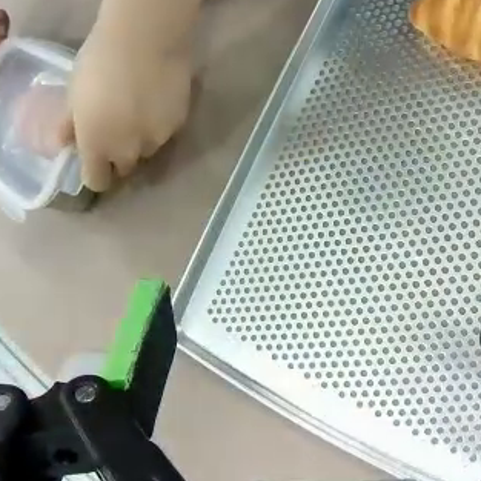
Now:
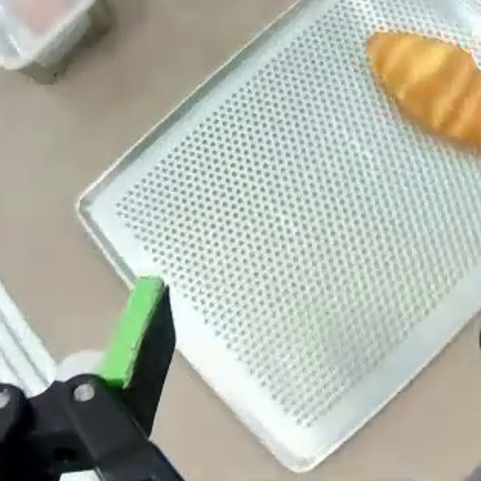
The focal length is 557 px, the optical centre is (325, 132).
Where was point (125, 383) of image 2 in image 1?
on the gripper
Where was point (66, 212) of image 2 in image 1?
hidden
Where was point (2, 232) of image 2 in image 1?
hidden
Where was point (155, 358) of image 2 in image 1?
on the gripper
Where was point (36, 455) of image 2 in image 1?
on the gripper
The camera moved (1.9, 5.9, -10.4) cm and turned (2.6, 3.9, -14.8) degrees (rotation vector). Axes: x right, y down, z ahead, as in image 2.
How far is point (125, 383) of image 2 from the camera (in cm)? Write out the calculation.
Same point in image 1: it moves with the camera, so can't triangulate
Depth by eye: about 9.5 cm
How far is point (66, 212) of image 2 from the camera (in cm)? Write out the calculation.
Same point in image 1: hidden, so can't triangulate
Depth by eye: about 48.1 cm
